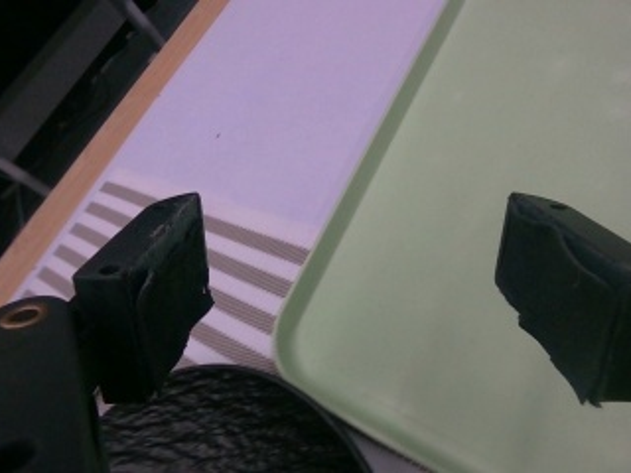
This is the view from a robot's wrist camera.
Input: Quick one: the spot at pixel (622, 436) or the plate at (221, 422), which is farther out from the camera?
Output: The plate at (221, 422)
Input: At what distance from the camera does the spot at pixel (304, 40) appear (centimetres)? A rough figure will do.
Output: 38 centimetres
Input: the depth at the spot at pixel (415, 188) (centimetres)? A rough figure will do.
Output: 25 centimetres
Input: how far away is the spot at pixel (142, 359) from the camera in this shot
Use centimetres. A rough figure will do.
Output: 8 centimetres
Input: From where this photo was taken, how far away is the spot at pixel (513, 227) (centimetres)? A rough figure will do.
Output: 10 centimetres
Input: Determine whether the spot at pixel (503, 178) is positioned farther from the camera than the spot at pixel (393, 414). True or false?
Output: True
